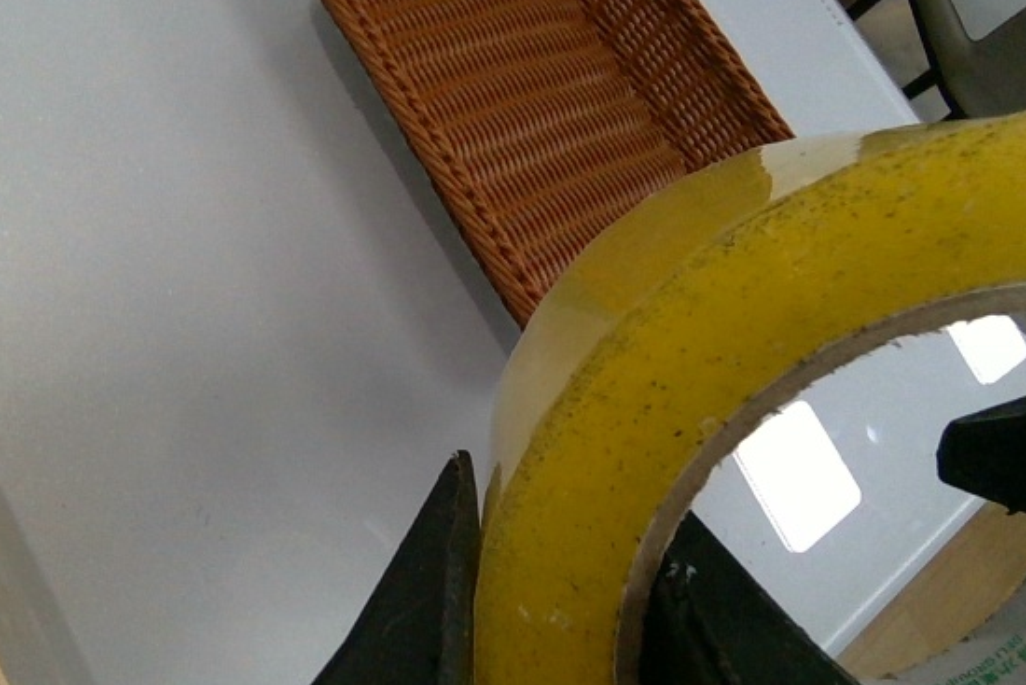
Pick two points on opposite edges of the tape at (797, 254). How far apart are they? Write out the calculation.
Physical size: about 6.7 cm
Edge pixels: (476, 656), (966, 124)
Size in the image = sqrt((966 - 476)^2 + (656 - 124)^2) = 723 px
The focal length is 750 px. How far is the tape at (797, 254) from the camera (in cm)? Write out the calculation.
Depth = focal length * physical size / size in the image = 750 * 6.7 / 723 = 7.0 cm
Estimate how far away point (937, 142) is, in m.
0.064
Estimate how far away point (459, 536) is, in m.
0.079
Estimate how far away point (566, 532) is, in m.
0.071
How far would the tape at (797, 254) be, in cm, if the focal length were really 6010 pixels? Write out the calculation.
Depth = focal length * physical size / size in the image = 6010 * 6.7 / 723 = 55.7 cm
